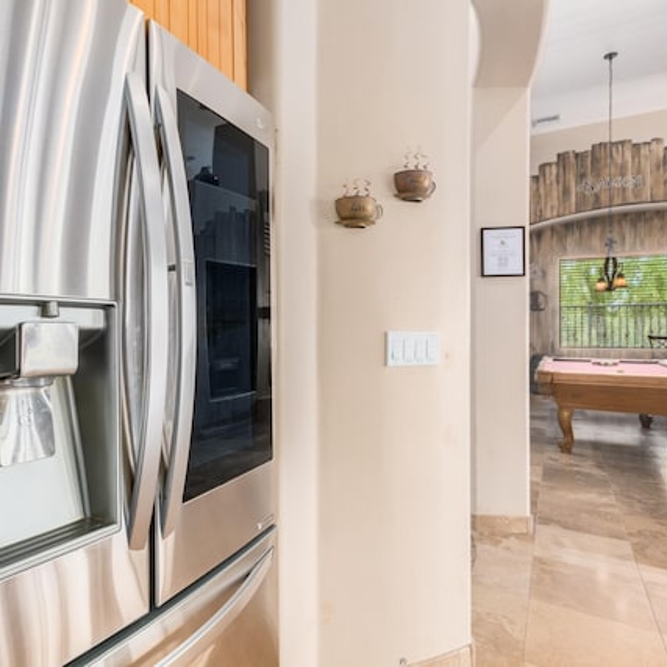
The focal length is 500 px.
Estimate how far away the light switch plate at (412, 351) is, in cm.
174.7
